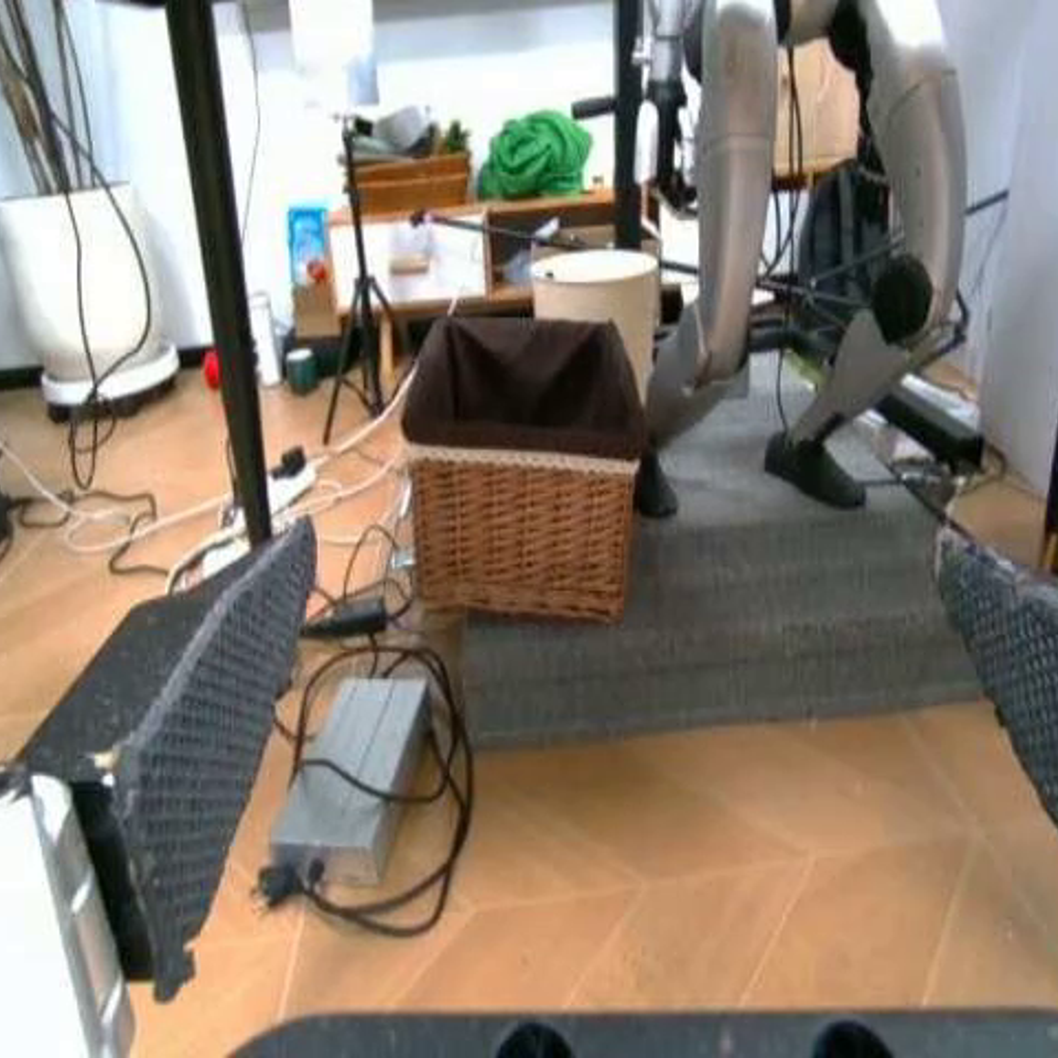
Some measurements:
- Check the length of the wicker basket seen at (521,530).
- Along its longest axis, the wicker basket seen at (521,530) measures 0.287m.
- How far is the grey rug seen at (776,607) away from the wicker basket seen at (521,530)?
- A straight line from the grey rug seen at (776,607) to the wicker basket seen at (521,530) would be 0.373m long.
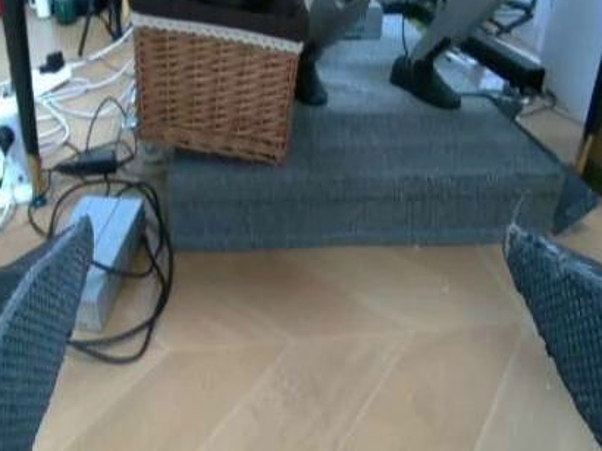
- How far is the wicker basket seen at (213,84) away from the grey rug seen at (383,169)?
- A straight line from the wicker basket seen at (213,84) to the grey rug seen at (383,169) would be 0.349m long.
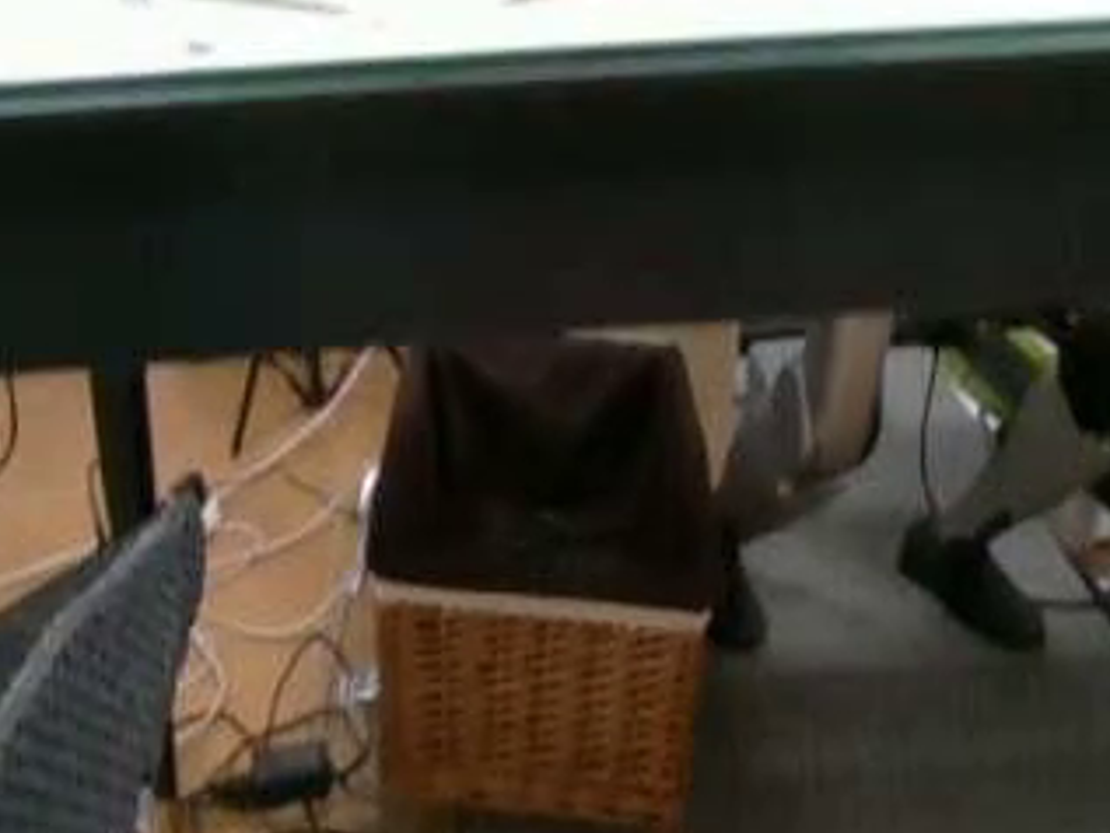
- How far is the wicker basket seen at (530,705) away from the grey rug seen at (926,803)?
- A straight line from the wicker basket seen at (530,705) to the grey rug seen at (926,803) would be 0.400m long.
